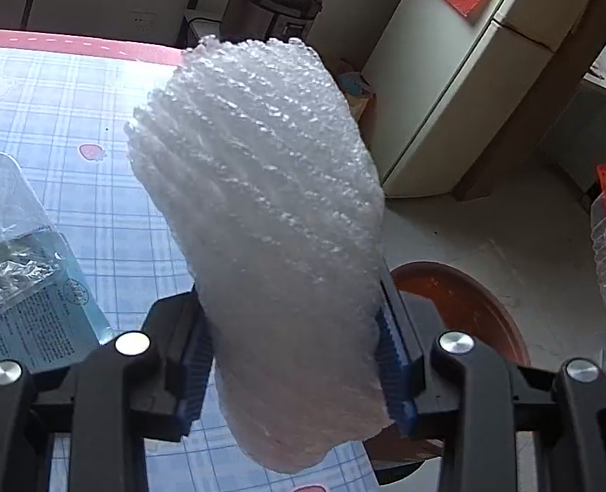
Operator: I need the actual distance from pixel [28, 274] to pixel [68, 26], not the on-screen one. (in inches)
Robot: Around 51.3 inches
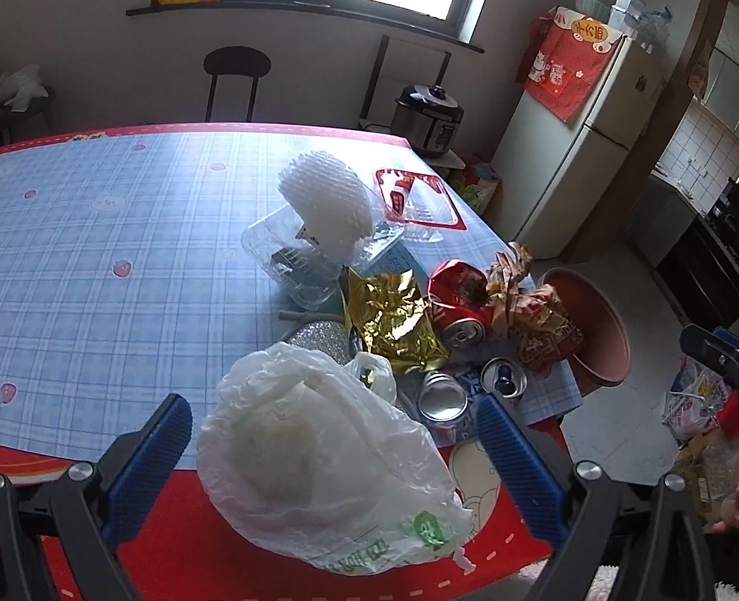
Operator: I need the actual distance from pixel [442, 67] to pixel [292, 85], not the on-screen one. (in inches)
Robot: Around 28.5 inches
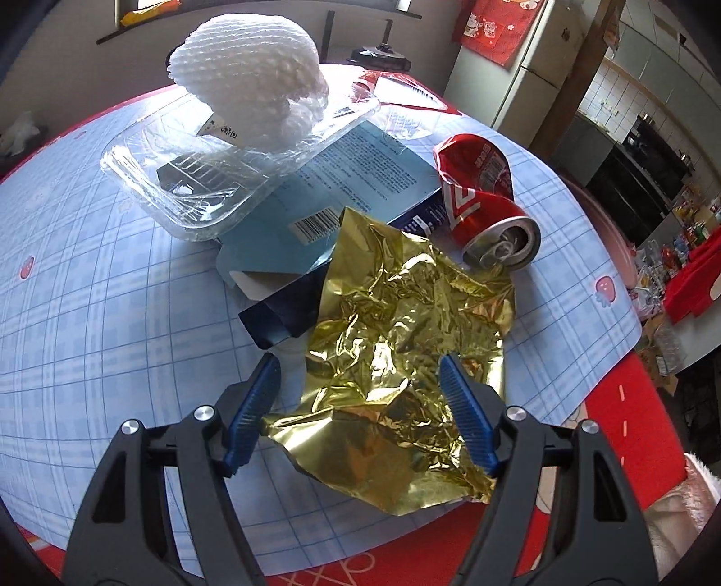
Operator: I need the actual distance from pixel [533, 119] to pixel [551, 216], not the on-screen one. (in inches)
Robot: Around 63.6 inches
